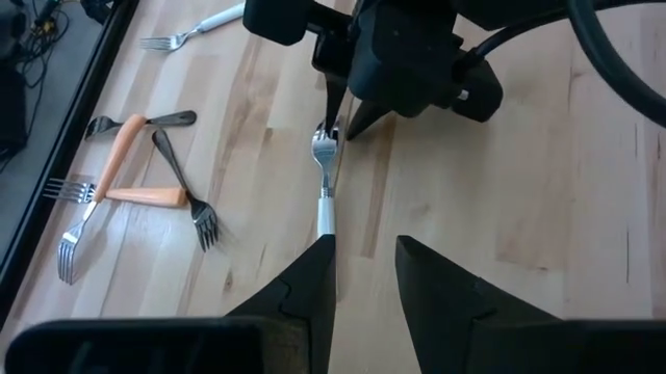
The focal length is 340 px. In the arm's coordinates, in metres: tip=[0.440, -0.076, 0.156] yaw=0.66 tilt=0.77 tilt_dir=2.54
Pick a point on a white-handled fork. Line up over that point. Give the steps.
White-handled fork: at (325, 208)
Spot straight below the gripper: (412, 290)
Error right in the picture ≈ -0.066 m
Error up in the picture ≈ 0.069 m
Picture right, in the arm's axes = (cos(yaw), sin(yaw)) = (cos(0.66), sin(0.66)) = (0.790, 0.613)
Picture up, in the arm's axes = (-sin(yaw), cos(yaw)) = (-0.613, 0.790)
Move = error right × picture right + error up × picture up = -0.066 × (0.790, 0.613) + 0.069 × (-0.613, 0.790) = (-0.094, 0.014) m
Target = tip + move = (0.440, -0.076) + (-0.094, 0.014) = (0.346, -0.062) m
Distance to move = √((-0.094)² + 0.014²) = 0.095 m
Lined up before the move (within 0.02 m)? 0.095 ≥ 0.02, so no
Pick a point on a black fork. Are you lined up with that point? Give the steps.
Black fork: at (186, 192)
Spot straight below the gripper: (412, 290)
Error right in the picture ≈ -0.218 m
Error up in the picture ≈ 0.103 m
Picture right, in the arm's axes = (cos(yaw), sin(yaw)) = (cos(0.66), sin(0.66)) = (0.790, 0.613)
Picture up, in the arm's axes = (-sin(yaw), cos(yaw)) = (-0.613, 0.790)
Move = error right × picture right + error up × picture up = -0.218 × (0.790, 0.613) + 0.103 × (-0.613, 0.790) = (-0.235, -0.052) m
Target = tip + move = (0.440, -0.076) + (-0.235, -0.052) = (0.205, -0.128) m
Distance to move = √((-0.235)² + (-0.052)²) = 0.241 m
Lined up (within 0.02 m)? 0.241 ≥ 0.02, so no
